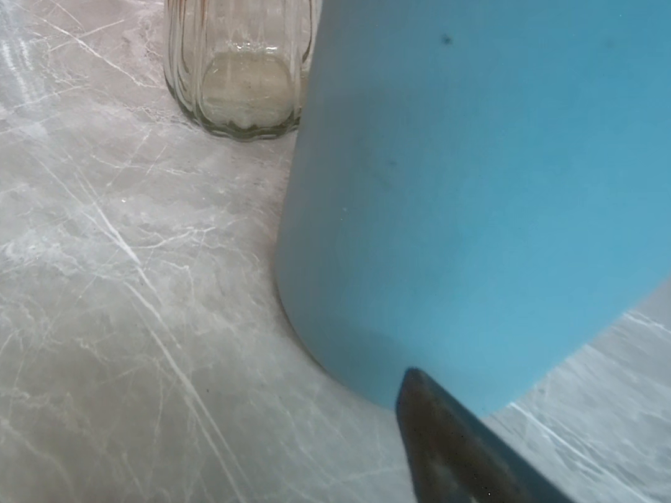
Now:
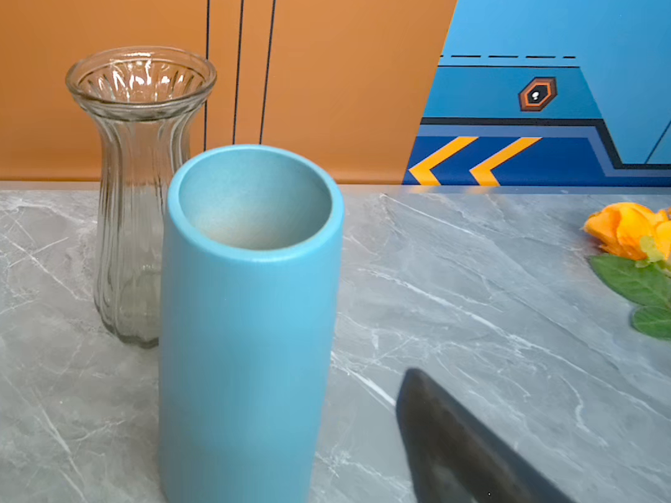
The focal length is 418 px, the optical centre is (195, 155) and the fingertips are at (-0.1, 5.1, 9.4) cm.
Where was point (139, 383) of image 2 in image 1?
[234, 183]
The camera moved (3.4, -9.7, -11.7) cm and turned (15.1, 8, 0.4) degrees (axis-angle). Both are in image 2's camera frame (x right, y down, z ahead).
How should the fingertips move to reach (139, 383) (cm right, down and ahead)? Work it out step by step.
Match in image 1: (234, 183)
Lens distortion: small, but non-square pixels can throw off triangulation
Depth: about 32.9 cm
Right of the camera: about -4.4 cm
Down from the camera: about 16.8 cm
From the fingertips = (right, down, depth) - fingertips = (-4.4, 16.8, 32.9) - (-0.1, 5.1, 9.4) = (-4.3, 11.7, 23.5) cm
Would closing now pinch that exact spot? no
